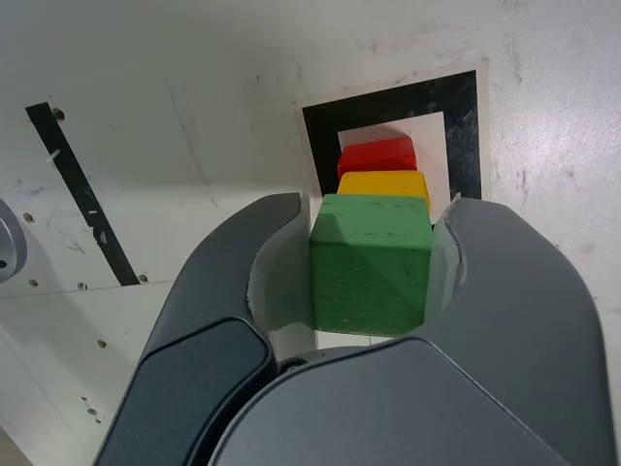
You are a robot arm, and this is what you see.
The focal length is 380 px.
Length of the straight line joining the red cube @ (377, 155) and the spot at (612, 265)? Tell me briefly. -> Approximately 0.17 m.
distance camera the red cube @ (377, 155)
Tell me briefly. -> Looks like 0.20 m.
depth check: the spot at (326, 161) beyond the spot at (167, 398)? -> yes
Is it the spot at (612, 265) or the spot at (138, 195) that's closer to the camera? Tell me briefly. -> The spot at (612, 265) is closest.
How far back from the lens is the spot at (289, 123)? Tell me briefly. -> Maybe 0.23 m.
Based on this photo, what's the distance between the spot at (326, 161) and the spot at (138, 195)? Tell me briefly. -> They're about 0.14 m apart.
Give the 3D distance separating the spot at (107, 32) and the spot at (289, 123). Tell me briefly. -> It's about 0.12 m.
